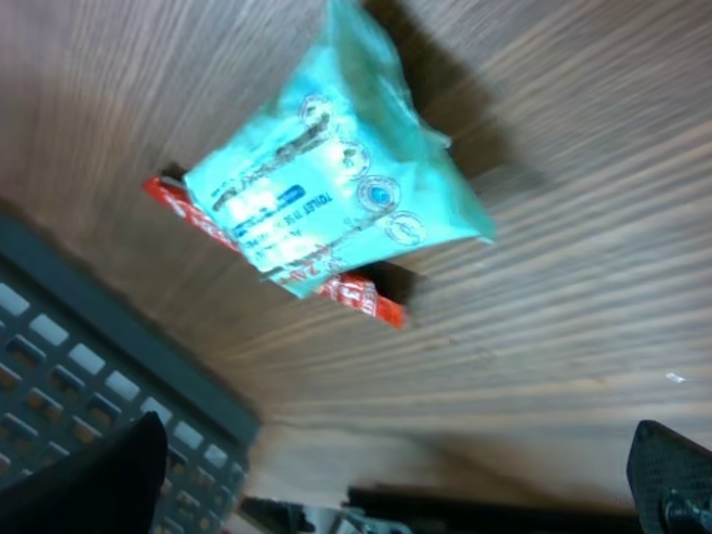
Tell me how far it is between the point at 476,159 and the point at 316,140. (in cm) No need to be exact.
Approximately 5 cm
Assess if the point at 556,433 is at a larger distance from the camera than the point at 476,159. Answer yes or no.
Yes
Distance from the point at 49,239 to the point at 424,481, in cm? No need to be exact.
Approximately 36 cm
Which is closer: the point at 671,478, the point at 540,189?
The point at 671,478
Need depth of the point at 424,481 from the camera. (in cm) No need to be exact.
Approximately 40 cm
Looking at this photo, what's the depth of the point at 49,239, in cm? No need to be exact.
Approximately 41 cm
